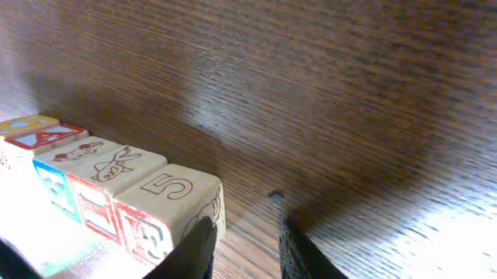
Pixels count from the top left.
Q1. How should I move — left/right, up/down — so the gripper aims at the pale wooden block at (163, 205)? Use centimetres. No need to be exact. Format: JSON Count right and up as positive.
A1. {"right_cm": -3, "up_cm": 1}

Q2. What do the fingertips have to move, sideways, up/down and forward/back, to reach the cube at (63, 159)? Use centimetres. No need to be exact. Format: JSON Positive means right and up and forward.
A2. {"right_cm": -8, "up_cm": 1, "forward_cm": 3}

